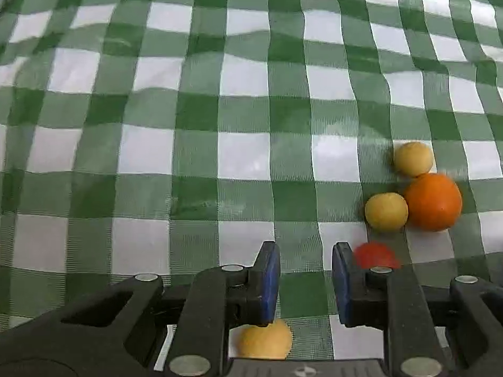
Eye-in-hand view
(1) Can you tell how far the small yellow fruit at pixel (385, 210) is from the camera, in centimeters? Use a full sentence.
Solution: The small yellow fruit at pixel (385, 210) is at a depth of 24.1cm.
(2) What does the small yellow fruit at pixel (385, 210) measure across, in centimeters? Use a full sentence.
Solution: The breadth of the small yellow fruit at pixel (385, 210) is about 2.8cm.
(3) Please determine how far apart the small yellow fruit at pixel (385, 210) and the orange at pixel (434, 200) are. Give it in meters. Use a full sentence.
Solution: The distance of the small yellow fruit at pixel (385, 210) from the orange at pixel (434, 200) is about 0.033m.
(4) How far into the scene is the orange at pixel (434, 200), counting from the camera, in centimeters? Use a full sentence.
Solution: From where the picture was taken, the orange at pixel (434, 200) is about 24.0cm away.
